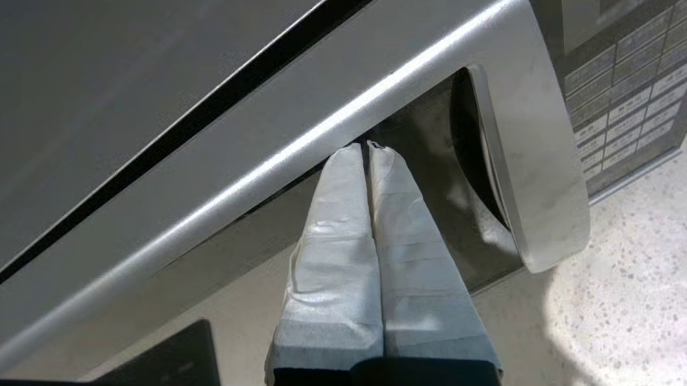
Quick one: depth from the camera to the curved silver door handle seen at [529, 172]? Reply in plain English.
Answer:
The curved silver door handle seen at [529, 172] is at a depth of 14.0 cm.
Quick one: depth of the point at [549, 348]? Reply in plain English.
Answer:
The point at [549, 348] is at a depth of 30.9 cm.
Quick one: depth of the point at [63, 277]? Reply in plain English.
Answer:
The point at [63, 277] is at a depth of 13.3 cm.
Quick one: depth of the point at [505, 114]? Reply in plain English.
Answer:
The point at [505, 114] is at a depth of 11.8 cm.
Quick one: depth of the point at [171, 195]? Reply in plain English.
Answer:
The point at [171, 195] is at a depth of 12.1 cm.
